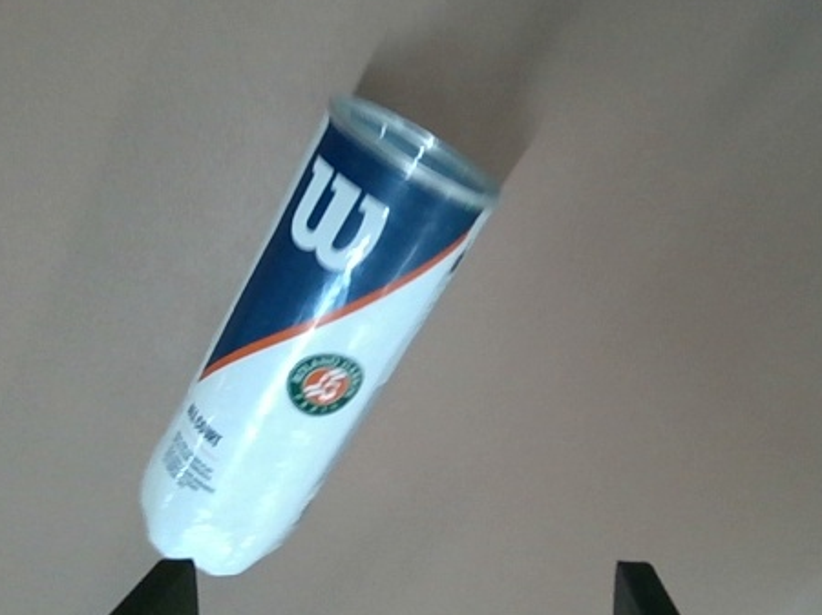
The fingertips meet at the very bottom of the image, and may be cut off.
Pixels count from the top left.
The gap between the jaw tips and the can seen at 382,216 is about 0.132 metres.
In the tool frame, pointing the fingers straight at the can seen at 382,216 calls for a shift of 0.014 metres left and 0.096 metres up.
